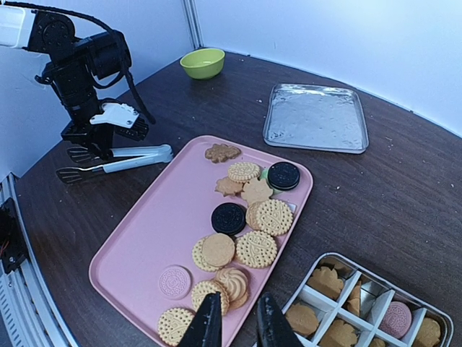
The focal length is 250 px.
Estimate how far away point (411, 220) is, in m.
0.286
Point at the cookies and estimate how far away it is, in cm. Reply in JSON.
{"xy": [256, 249], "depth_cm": 27.7}
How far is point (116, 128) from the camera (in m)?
0.355
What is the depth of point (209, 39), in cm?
73.8
